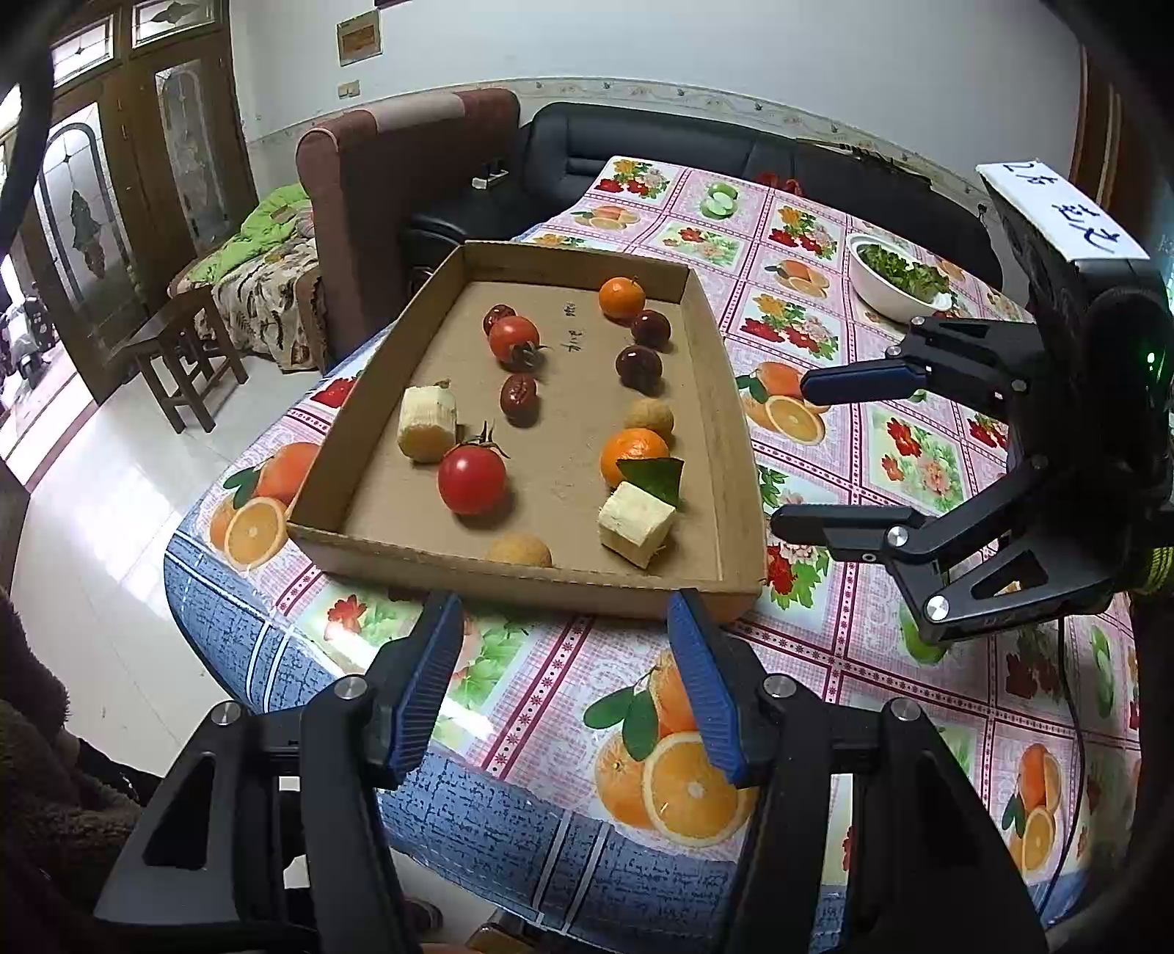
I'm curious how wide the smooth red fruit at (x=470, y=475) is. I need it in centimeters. 3.1 cm
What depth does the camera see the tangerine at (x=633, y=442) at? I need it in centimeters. 21.1 cm
